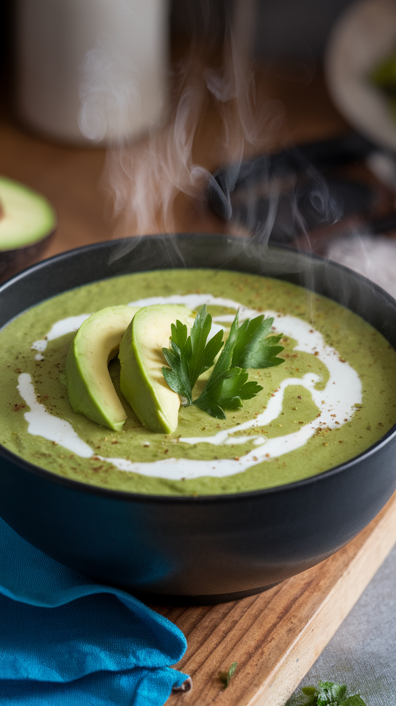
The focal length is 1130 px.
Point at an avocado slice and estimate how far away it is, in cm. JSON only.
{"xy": [151, 365], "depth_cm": 52.2}
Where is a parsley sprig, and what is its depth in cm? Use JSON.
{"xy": [226, 366], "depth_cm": 52.9}
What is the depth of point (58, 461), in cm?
49.2
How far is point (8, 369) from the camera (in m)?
0.556
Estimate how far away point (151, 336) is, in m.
0.533
